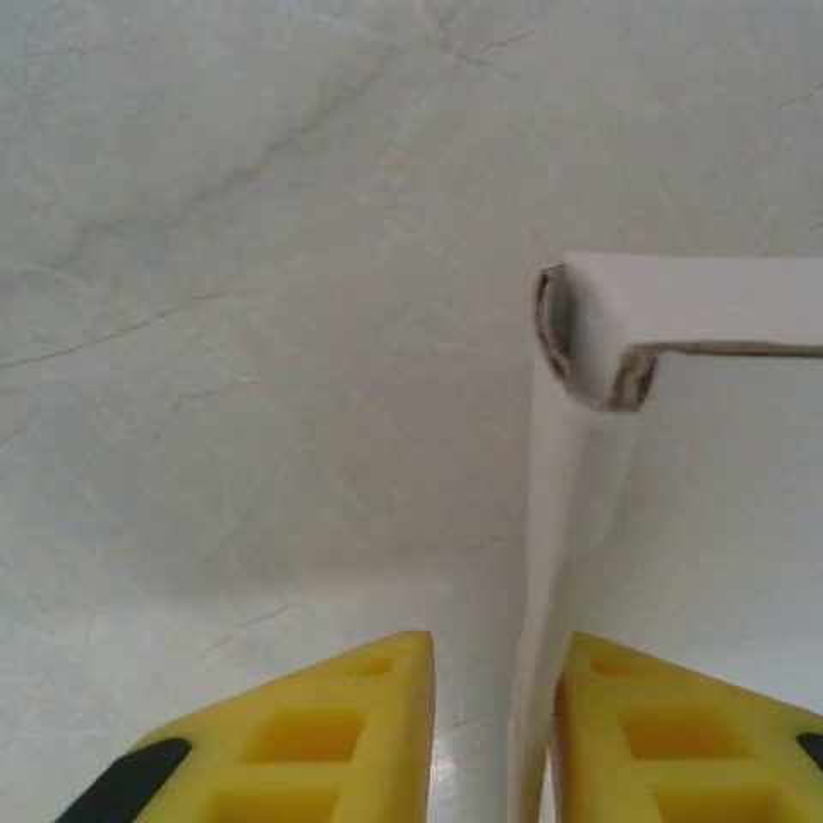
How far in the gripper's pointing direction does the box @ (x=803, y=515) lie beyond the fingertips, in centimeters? The fingertips would draw level with the box @ (x=803, y=515) after a forward move of 3.9 cm.
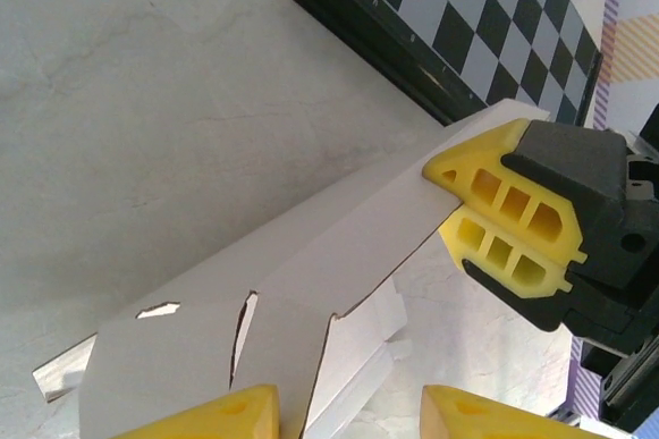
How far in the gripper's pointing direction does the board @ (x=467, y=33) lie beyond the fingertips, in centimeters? The fingertips would draw level with the board @ (x=467, y=33) after a forward move of 31.8 cm.
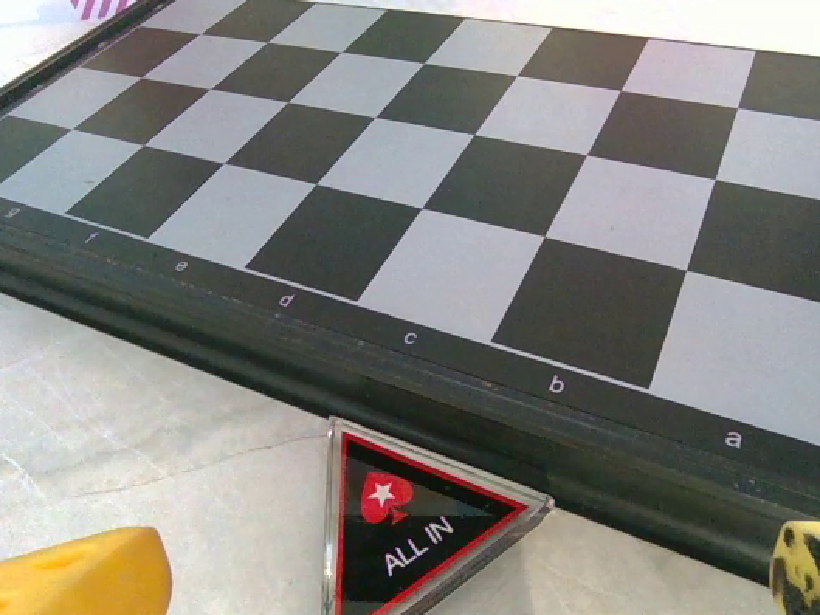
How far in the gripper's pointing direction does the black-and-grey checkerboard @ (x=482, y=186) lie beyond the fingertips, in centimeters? The fingertips would draw level with the black-and-grey checkerboard @ (x=482, y=186) after a forward move of 12.4 cm.
